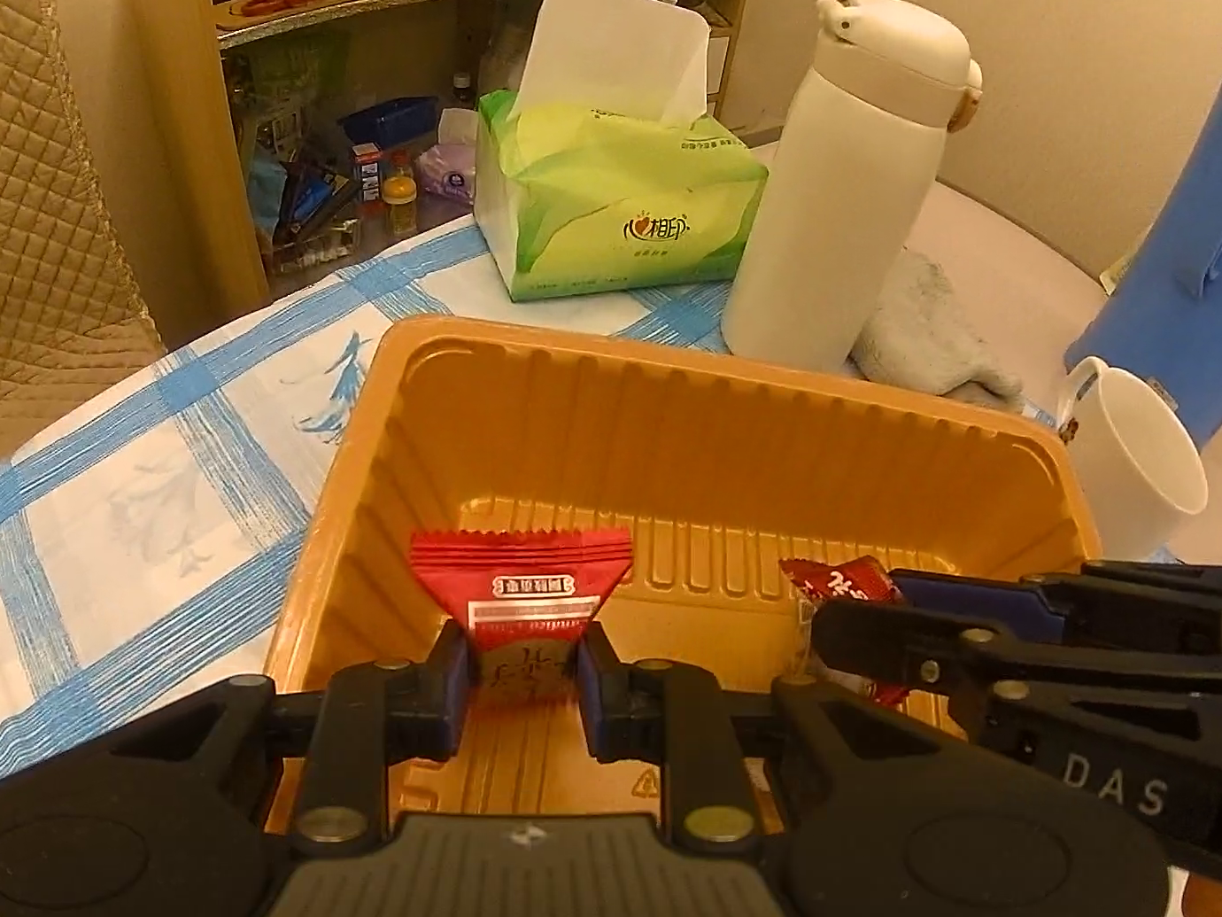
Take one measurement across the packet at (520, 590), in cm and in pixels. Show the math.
Real size ≈ 3.9 cm
Opposite edges: (519, 531), (522, 697)
Size in the image = sqrt((522 - 519)^2 + (697 - 531)^2) = 166 px
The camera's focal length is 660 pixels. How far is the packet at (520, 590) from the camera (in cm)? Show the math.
Distance from the camera = focal length * real size / size in the image = 660 * 3.9 / 166 = 15.5 cm
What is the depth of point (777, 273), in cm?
26.6
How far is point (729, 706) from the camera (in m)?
0.09
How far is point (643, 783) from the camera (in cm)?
19.3
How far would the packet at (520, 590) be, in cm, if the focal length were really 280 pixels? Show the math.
Distance from the camera = focal length * real size / size in the image = 280 * 3.9 / 166 = 6.6 cm
